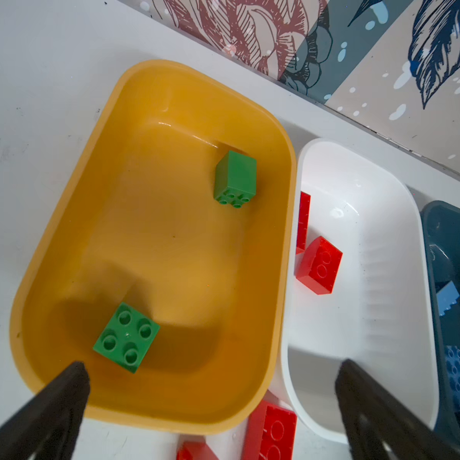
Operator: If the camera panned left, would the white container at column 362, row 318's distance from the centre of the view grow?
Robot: yes
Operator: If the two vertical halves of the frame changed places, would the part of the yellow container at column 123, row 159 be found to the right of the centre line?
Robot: yes
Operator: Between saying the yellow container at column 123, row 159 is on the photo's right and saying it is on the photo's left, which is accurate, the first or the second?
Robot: the second
